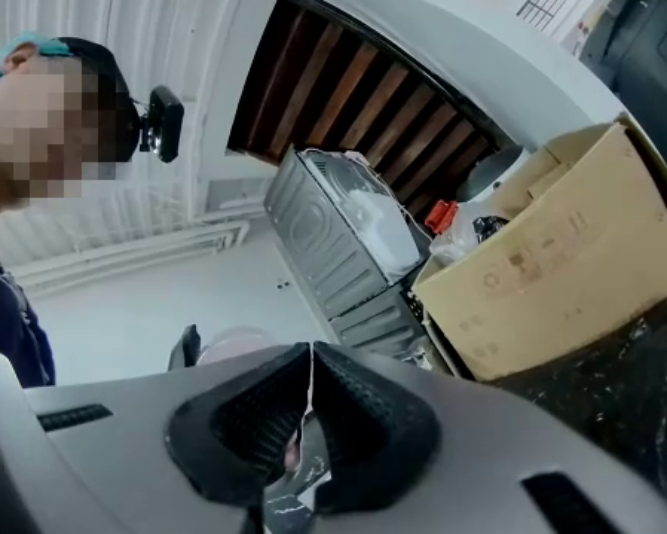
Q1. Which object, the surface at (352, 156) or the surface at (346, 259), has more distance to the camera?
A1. The surface at (352, 156)

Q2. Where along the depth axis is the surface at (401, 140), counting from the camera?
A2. 1.75 m

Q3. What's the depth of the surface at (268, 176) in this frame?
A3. 2.01 m

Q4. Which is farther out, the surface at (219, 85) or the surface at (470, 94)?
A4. The surface at (470, 94)

